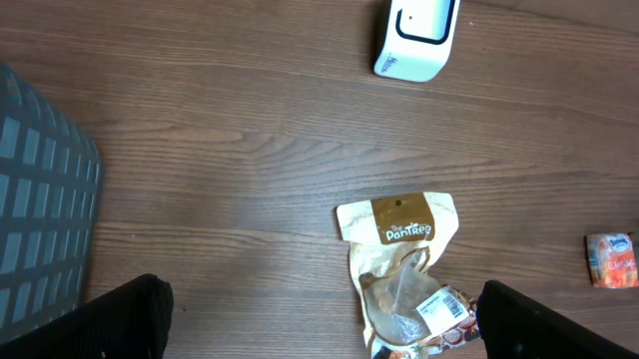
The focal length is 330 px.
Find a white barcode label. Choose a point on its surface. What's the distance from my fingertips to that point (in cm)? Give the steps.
Where the fingertips would meet: pixel (317, 295), depth ≈ 9.5 cm
White barcode label: pixel (442, 310), depth ≈ 36.8 cm
Ahead = object depth - fingertip depth = 36.8 - 9.5 = 27.3 cm
Right of the fingertips ≈ 14.0 cm
Down from the fingertips ≈ 11.5 cm
Total distance = √(ahead² + right² + down²) = √(27.3² + 14.0² + 11.5²) = 32.8 cm
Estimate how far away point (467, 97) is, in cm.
48.7
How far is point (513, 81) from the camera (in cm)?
50.6
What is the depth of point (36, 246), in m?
0.247
